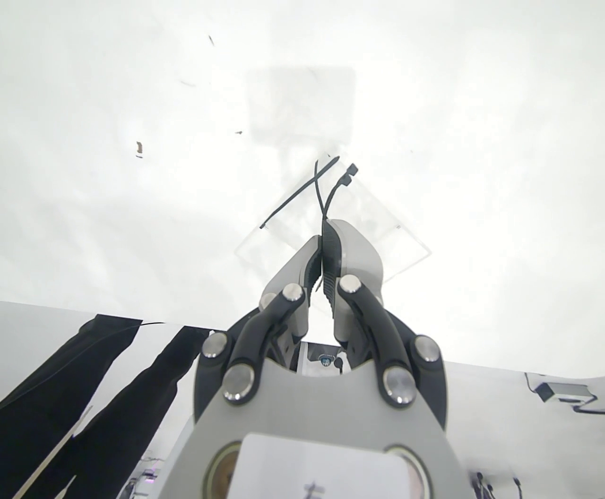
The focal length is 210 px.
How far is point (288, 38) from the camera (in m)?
0.116
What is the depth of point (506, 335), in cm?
22.8
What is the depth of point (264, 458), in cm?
4.3
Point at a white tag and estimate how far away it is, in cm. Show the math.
Location: (274, 467)
Edges: (236, 466), (406, 466)
Size in the image = 406 − 236 = 170 px
Actual size ≈ 3.4 cm
Distance = focal length × actual size ÷ size in the image = 210 × 3.4 ÷ 170 = 4.2 cm
